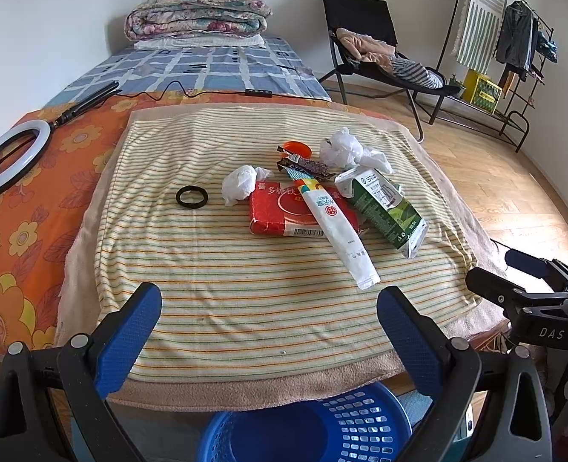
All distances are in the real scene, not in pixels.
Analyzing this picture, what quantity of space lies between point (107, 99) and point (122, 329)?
2.285ft

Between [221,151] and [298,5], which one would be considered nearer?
[221,151]

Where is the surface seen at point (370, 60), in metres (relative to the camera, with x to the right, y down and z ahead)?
(0.455, -0.848, 1.076)

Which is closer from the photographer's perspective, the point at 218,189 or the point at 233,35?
the point at 218,189

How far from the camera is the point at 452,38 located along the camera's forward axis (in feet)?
4.050

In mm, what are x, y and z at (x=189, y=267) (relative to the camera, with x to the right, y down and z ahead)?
(-99, 39, 262)

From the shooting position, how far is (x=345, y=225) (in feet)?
0.982

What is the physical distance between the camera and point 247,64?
2.751 ft

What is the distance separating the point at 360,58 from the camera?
40.11 inches

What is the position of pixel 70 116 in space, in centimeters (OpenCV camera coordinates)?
(-49.9, -26.0, 41.7)

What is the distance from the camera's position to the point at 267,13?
0.946 metres

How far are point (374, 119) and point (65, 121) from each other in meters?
0.761

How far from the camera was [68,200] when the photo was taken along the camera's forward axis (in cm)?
29.6

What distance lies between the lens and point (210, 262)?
27.0 centimetres

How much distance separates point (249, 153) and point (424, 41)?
6.655ft

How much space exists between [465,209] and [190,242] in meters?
0.499

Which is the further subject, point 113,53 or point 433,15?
point 433,15

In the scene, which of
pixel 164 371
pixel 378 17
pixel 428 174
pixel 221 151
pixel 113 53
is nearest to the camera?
pixel 164 371

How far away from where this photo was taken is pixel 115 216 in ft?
0.918

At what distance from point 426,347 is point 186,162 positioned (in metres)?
0.372

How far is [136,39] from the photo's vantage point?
0.882 m

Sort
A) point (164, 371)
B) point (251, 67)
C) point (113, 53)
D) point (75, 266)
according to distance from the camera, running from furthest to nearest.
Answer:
point (113, 53) > point (251, 67) > point (75, 266) > point (164, 371)

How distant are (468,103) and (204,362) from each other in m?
2.278
